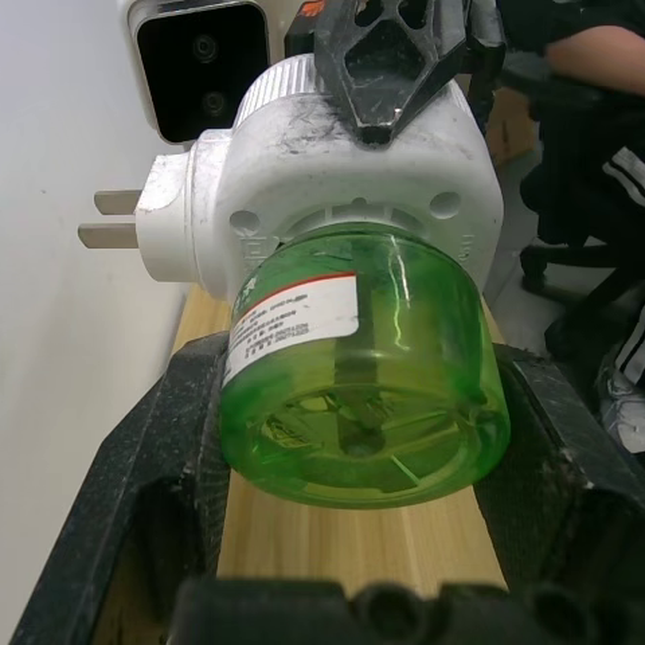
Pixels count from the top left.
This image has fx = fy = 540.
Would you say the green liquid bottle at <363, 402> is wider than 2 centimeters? Yes
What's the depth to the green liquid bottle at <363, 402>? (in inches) 3 inches.
